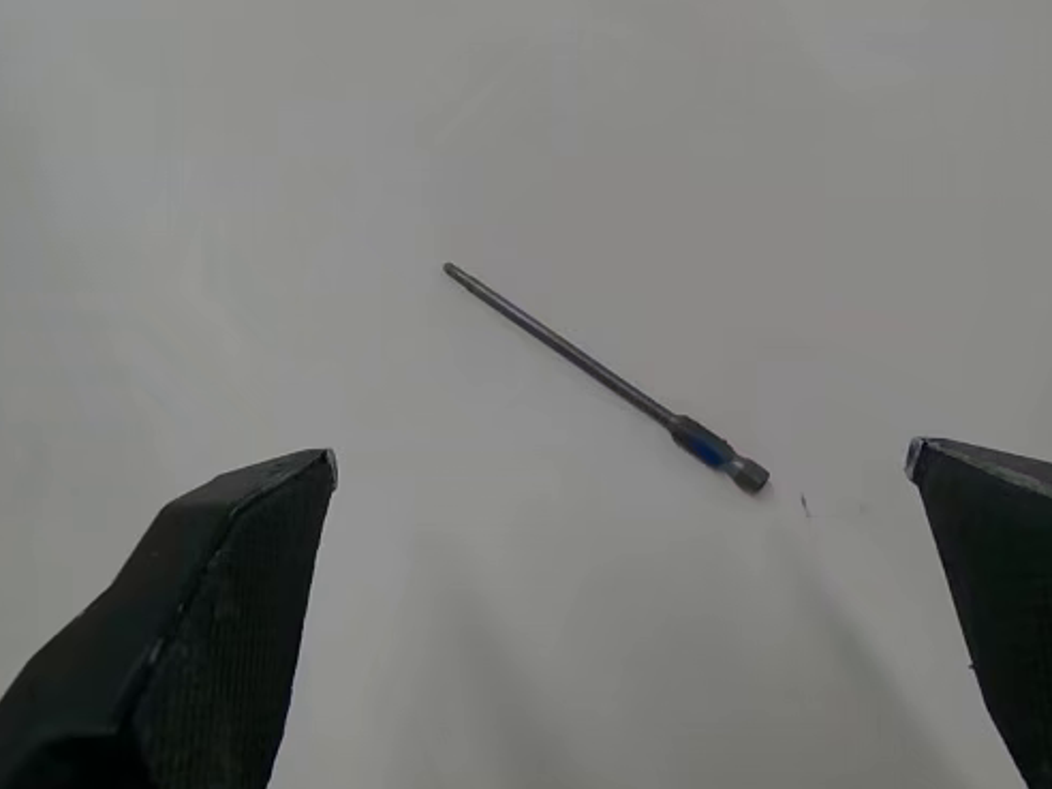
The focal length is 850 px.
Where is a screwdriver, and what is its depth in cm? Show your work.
Location: (691, 437)
Opposite edges: (445, 272), (764, 484)
Apparent size = sqrt((764 - 445)^2 + (484 - 272)^2) = 383 px
Physical size ≈ 9.3 cm
Depth = focal length * physical size / apparent size = 850 * 9.3 / 383 = 20.6 cm
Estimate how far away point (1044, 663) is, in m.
0.074
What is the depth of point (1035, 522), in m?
0.076
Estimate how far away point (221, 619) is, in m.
0.069
